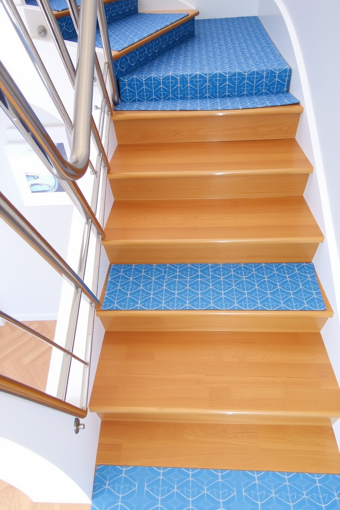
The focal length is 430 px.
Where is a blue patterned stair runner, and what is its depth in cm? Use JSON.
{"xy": [213, 287], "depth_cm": 170.9}
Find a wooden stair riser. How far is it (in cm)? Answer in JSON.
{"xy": [214, 417], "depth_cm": 155.6}
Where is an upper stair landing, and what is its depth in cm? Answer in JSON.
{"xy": [213, 65], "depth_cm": 213.0}
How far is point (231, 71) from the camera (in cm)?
204.3
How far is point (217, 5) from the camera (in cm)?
295.2
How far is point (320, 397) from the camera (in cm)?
149.5
